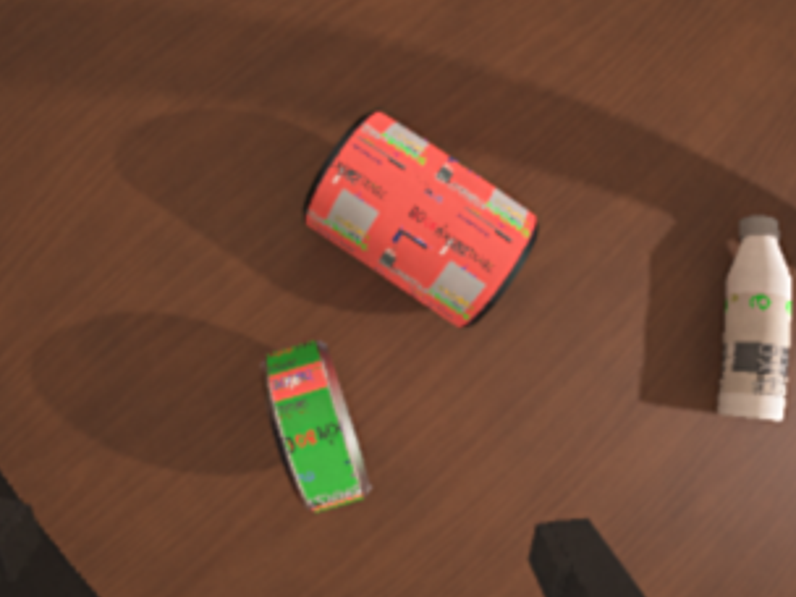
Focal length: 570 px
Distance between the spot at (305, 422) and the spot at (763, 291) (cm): 30.1
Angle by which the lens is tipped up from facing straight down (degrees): 9
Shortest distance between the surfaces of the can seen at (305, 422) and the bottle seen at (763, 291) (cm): 23.9
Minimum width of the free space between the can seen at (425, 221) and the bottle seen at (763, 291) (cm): 16.0
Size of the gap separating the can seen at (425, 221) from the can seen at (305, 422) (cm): 4.8
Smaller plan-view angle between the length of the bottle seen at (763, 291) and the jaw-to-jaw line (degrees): 83
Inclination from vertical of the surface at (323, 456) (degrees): 76
